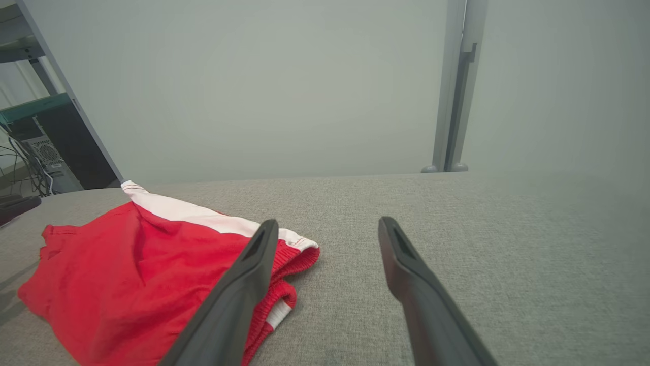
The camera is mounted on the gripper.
depth order the point at [208, 186] vs the point at [278, 319] - farther ... The point at [208, 186]
depth order the point at [275, 111] vs the garment at [132, 274] - farther ... The point at [275, 111]
depth order the point at [443, 12] vs the point at [79, 258] - farther ... The point at [443, 12]
distance from camera to the point at [296, 135] ... 0.632 m
